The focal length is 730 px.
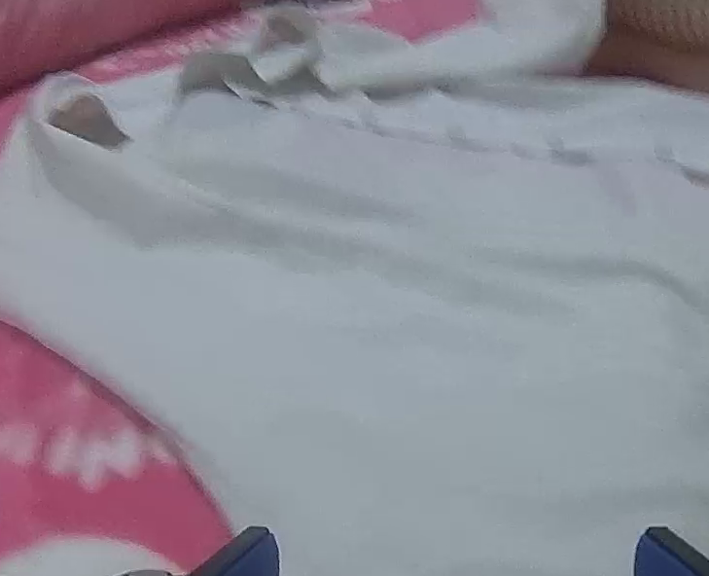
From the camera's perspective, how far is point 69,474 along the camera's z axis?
218mm

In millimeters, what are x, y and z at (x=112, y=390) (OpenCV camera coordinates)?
(-86, 34, 246)

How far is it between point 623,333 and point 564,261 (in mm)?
50

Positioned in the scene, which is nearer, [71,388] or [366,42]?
[71,388]

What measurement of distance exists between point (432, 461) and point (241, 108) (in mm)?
380

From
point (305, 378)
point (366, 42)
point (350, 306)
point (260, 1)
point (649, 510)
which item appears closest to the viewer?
point (649, 510)

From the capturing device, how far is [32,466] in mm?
222

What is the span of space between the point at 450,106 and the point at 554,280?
0.25 metres

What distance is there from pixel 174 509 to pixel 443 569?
82 mm

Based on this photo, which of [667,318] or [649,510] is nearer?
[649,510]

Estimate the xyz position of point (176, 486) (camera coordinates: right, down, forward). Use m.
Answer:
(-0.055, 0.059, 0.211)

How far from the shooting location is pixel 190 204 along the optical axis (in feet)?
1.10

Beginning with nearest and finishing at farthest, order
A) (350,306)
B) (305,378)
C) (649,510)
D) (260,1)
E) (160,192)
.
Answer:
(649,510) < (305,378) < (350,306) < (160,192) < (260,1)

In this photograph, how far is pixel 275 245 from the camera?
0.32m

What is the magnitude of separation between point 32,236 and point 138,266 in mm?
78

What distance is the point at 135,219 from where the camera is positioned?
0.35 meters

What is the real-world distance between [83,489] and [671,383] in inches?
7.62

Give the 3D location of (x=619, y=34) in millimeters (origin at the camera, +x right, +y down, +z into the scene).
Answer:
(222, -226, 578)

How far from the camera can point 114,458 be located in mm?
223

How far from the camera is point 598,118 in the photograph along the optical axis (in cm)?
45.0

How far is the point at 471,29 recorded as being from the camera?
57.4 cm

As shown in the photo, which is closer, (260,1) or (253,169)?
(253,169)

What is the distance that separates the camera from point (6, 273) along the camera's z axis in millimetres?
314
